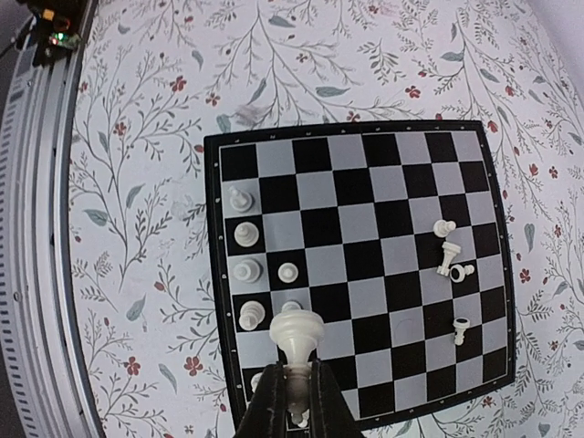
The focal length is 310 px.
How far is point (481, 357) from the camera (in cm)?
24.0
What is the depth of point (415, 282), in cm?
25.0
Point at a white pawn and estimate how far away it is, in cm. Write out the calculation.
Pixel: (240, 200)
Endpoints: (230, 196), (251, 206)
Span in the image = sqrt((251 - 230)**2 + (206 - 196)**2) = 23 px
Actual span ~ 1.9 cm
Depth = focal length * actual span / span in the image = 310 * 1.9 / 23 = 25.6 cm
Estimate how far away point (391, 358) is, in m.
0.239
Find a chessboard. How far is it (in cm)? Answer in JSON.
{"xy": [349, 196], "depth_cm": 26.0}
